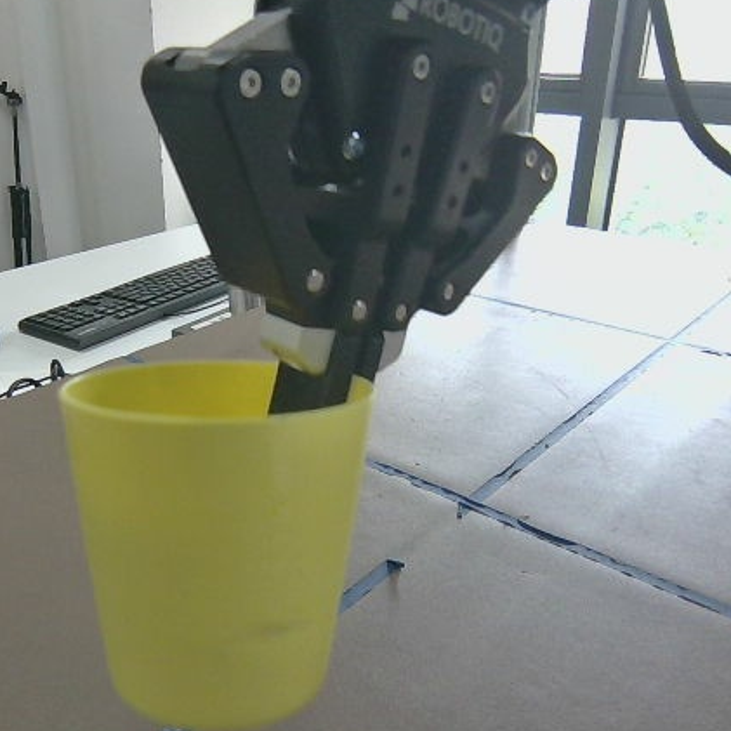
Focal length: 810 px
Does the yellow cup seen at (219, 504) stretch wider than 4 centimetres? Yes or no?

yes

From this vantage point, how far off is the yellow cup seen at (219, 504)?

about 0.213 metres

